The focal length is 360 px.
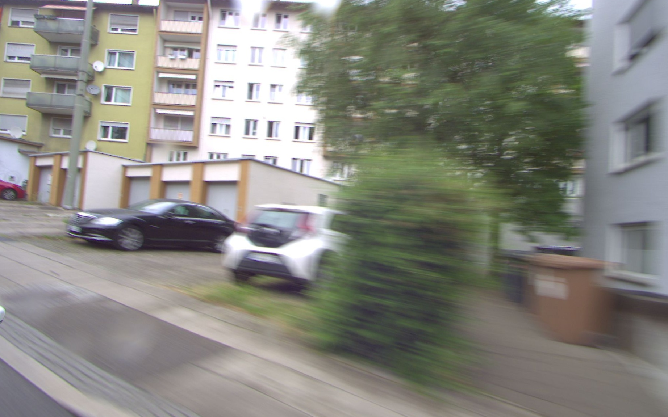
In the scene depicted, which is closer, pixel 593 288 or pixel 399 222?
pixel 399 222

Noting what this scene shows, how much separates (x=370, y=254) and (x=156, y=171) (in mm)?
18490

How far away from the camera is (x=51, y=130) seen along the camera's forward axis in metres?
28.3

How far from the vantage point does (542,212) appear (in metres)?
9.18

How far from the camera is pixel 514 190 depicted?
34.9ft

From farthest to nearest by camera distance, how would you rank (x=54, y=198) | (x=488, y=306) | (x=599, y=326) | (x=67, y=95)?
(x=67, y=95)
(x=54, y=198)
(x=488, y=306)
(x=599, y=326)

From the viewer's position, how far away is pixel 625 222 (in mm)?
9135

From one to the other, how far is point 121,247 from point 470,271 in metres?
8.59

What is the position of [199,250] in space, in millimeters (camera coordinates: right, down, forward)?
(-4462, 1360, 11939)

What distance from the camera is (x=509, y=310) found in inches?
255

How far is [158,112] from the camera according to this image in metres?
27.8

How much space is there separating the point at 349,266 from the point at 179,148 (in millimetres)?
27694

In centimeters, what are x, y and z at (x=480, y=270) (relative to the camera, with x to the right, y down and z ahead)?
(134, 54, 323)

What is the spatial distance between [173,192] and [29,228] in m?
8.48

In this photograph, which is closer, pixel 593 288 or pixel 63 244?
pixel 593 288

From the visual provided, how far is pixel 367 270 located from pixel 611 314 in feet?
11.5

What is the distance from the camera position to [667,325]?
3608mm

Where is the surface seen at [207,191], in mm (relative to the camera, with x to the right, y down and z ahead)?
(-6074, -791, 17343)

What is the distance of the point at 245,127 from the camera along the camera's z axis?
91.8 feet

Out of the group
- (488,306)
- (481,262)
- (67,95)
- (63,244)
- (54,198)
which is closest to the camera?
(481,262)

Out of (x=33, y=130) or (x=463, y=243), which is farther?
(x=33, y=130)

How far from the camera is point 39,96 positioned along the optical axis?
27.3 m

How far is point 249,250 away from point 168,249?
254 inches
